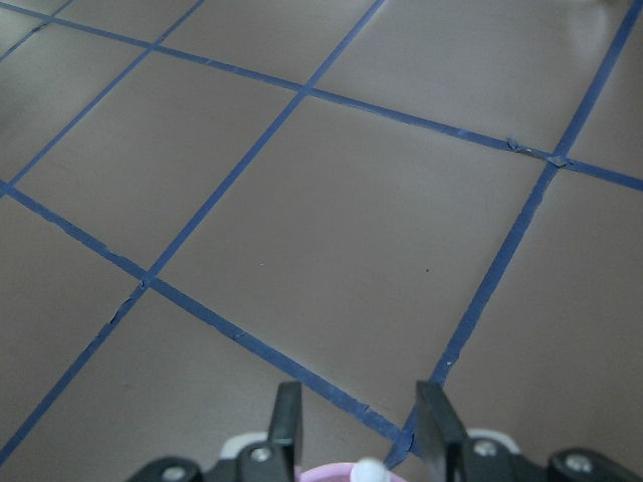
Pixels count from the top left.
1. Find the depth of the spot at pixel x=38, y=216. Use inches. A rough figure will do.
About 18 in.
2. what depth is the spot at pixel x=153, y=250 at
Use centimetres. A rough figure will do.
About 41 cm.
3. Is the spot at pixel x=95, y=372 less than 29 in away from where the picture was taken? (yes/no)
Yes.
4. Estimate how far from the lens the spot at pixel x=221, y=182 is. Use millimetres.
About 435 mm.
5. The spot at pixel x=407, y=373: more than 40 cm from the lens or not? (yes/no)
No.
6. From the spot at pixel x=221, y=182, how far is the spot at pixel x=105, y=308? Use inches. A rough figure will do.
About 6 in.
